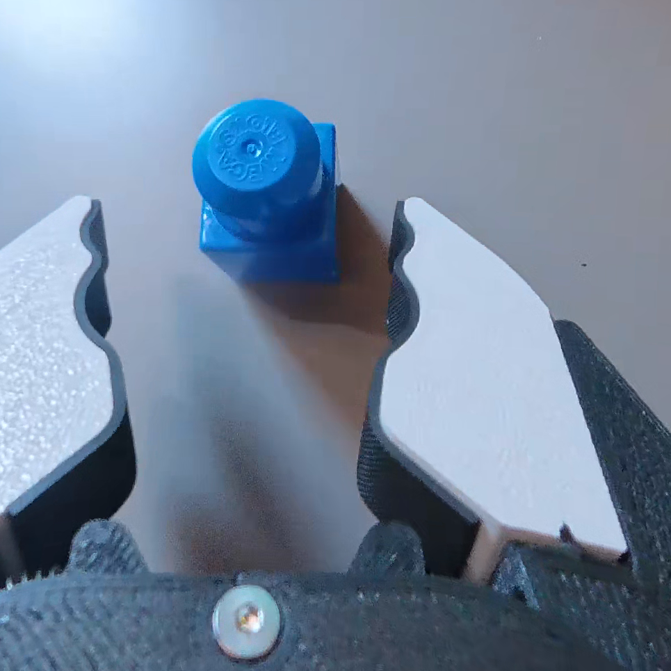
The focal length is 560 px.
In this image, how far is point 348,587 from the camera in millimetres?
59

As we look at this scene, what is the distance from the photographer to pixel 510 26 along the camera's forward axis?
0.546ft

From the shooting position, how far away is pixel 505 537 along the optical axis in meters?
0.070

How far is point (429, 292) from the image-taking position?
0.327 ft

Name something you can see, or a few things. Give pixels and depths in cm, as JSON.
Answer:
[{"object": "small blue one-stud block", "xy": [265, 199], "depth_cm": 10.6}, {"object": "grey-brown table", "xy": [522, 4], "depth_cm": 16.7}]

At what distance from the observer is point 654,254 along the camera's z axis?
0.522ft

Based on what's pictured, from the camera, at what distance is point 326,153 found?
0.416ft

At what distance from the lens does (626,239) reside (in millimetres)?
160

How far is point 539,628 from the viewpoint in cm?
5.9
